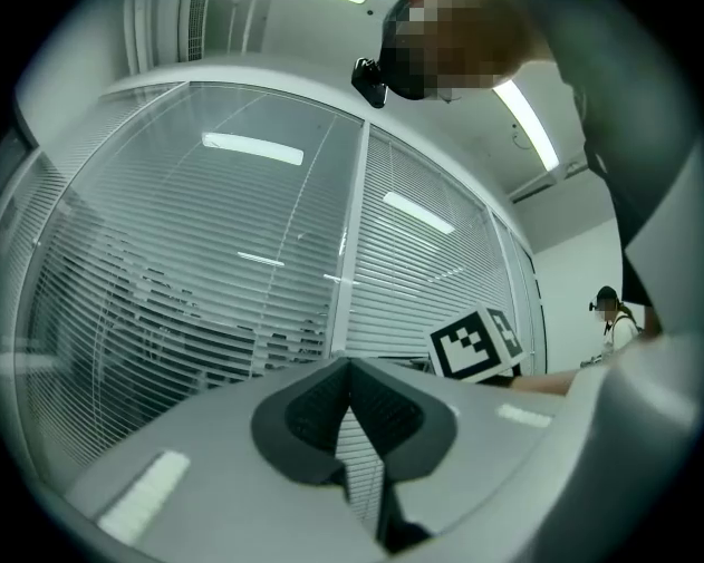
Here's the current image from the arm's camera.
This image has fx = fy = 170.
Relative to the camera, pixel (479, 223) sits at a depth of 35 in.
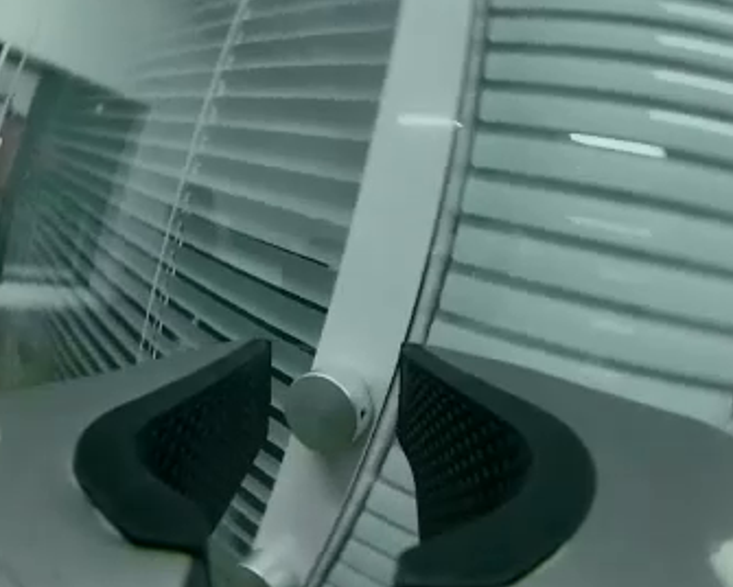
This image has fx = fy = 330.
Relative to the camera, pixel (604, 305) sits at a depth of 5 in.
